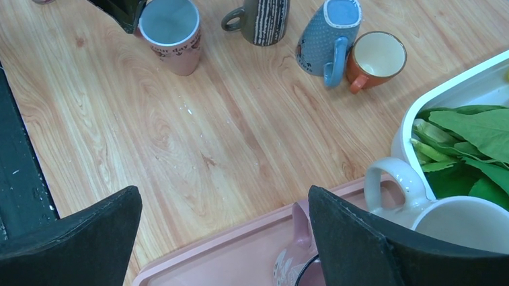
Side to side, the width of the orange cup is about 73 millimeters.
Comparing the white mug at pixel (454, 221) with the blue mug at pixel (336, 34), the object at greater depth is the blue mug.
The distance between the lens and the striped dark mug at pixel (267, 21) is 367 millimeters.
